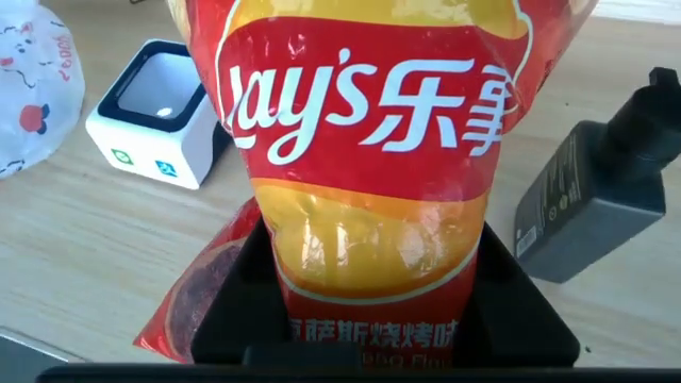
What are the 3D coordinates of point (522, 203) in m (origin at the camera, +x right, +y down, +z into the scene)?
(0.143, 0.010, 0.272)

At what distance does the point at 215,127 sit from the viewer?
0.305 meters

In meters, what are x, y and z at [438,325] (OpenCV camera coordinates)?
(0.021, 0.028, 0.074)

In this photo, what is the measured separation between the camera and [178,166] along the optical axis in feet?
0.948

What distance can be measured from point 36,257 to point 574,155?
1.332 feet

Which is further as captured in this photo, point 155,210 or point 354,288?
point 155,210

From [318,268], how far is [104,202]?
0.320 m

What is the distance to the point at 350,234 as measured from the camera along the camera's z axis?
6.8cm

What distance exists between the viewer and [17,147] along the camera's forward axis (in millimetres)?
320

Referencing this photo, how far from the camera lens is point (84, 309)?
26.5 cm

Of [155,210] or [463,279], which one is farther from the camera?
[155,210]

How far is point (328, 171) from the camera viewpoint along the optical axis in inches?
2.63

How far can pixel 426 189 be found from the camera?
0.066m

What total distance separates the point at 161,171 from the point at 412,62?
29.6cm

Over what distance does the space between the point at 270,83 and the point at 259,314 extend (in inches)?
1.85

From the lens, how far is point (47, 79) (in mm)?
339

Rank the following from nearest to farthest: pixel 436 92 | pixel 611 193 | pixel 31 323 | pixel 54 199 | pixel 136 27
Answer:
1. pixel 436 92
2. pixel 611 193
3. pixel 31 323
4. pixel 54 199
5. pixel 136 27

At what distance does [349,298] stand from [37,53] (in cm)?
43.2

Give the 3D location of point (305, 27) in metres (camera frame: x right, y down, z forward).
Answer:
(-0.006, -0.029, 0.062)

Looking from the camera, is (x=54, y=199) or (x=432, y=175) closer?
(x=432, y=175)

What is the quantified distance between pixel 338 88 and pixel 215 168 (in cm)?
28.7

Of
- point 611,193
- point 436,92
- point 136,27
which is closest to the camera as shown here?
point 436,92

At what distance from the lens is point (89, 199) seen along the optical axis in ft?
1.036
